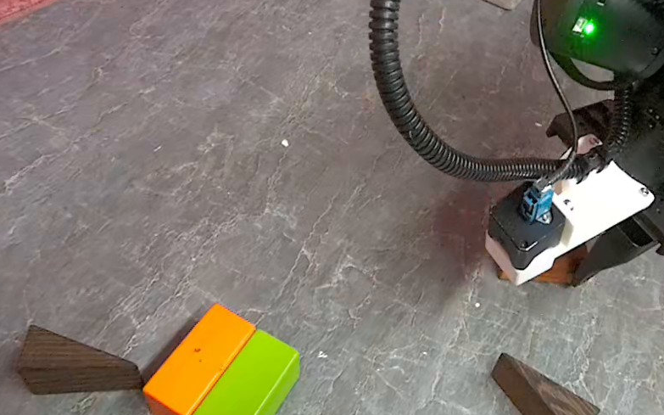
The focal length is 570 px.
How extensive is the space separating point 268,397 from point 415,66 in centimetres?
35.0

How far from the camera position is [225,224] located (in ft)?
1.413

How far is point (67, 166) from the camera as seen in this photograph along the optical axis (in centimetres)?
45.9

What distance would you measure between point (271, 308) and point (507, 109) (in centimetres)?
28.9

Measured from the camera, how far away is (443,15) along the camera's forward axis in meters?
0.617

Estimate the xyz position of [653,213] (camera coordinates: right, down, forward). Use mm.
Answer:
(185, 3, 306)

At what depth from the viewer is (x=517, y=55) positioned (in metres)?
0.581

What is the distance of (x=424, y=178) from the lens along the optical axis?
0.467 metres

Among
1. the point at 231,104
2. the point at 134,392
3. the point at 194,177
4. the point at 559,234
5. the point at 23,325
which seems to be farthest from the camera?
the point at 231,104

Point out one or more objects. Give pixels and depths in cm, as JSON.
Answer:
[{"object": "pinwheel", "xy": [219, 380], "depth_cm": 32.7}]

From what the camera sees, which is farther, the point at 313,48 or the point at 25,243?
the point at 313,48

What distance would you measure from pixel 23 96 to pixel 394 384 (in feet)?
1.223

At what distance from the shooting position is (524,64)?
1.880ft

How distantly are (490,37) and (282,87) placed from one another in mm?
237

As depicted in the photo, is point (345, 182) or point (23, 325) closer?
point (23, 325)

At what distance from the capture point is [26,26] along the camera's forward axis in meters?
0.560

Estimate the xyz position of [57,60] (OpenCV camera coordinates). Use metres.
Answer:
(-0.234, -0.120, 0.534)

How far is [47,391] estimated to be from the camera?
0.349 meters
